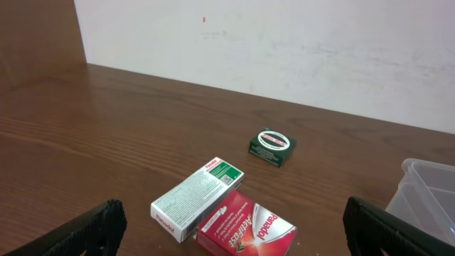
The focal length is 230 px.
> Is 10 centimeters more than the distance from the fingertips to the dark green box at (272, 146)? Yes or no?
no
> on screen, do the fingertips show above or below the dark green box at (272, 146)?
below
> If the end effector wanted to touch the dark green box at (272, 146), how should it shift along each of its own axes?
7.2 centimeters to the right / 12.3 centimeters down / 26.2 centimeters forward
